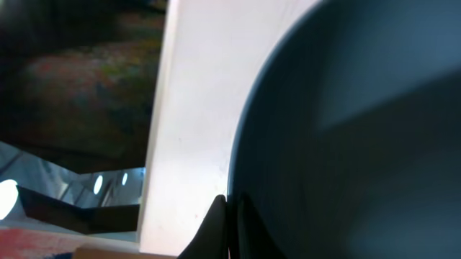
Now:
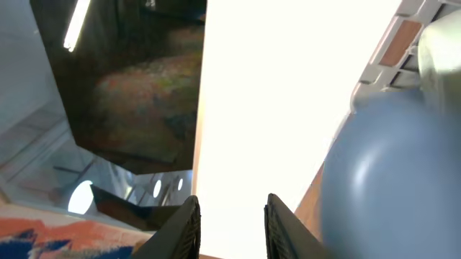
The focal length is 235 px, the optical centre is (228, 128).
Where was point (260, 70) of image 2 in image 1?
[222, 68]
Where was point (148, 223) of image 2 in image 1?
[90, 225]
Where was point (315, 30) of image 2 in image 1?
[277, 34]
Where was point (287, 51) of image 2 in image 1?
[250, 52]
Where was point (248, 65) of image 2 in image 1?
[210, 62]
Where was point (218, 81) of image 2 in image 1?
[178, 77]
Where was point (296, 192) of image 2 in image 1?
hidden
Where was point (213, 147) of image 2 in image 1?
[169, 144]
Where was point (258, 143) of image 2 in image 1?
[215, 141]
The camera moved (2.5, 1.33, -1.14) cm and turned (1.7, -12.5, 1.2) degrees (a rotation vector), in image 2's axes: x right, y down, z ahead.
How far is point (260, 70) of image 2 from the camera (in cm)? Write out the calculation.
In image 1: (222, 68)
Lens distortion: small
Without the rotation = (222, 68) rotated by (-1.7, 12.5, -1.2) degrees = (272, 74)
Disparity in x = 272 - 260 = 12 px
Pixels from centre = 272 - 228 = 44 px
Depth = (focal length * move right - pixels from centre * move ahead) / disparity = (235 * 2.5 - 44 * (-1.14)) / 12 = (587.5 - (-50.16)) / 12 = 637.66 / 12 = 53.1 cm
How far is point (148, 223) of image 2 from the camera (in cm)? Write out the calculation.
In image 1: (90, 225)
Lens distortion: small
Without the rotation = (90, 225) rotated by (-1.7, 12.5, -1.2) degrees = (153, 226)
Disparity in x = 153 - 148 = 5 px, too small to triangulate
Depth by eye ≈ 112.2 cm
